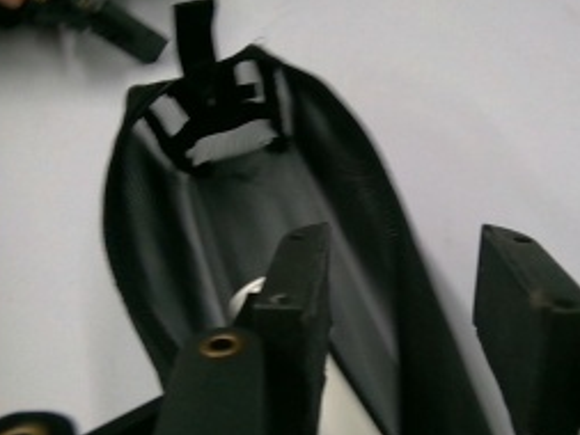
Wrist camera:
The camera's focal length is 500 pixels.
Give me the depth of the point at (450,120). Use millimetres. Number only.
256
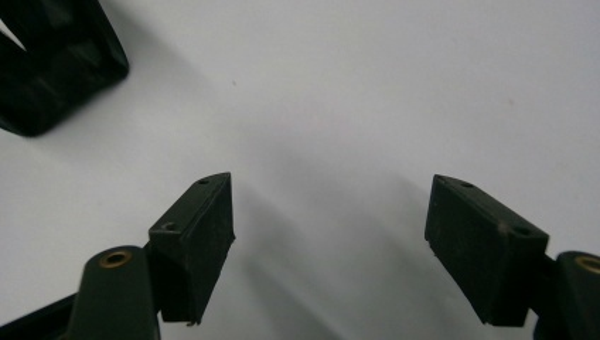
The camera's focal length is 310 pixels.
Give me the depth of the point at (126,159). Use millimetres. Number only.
133
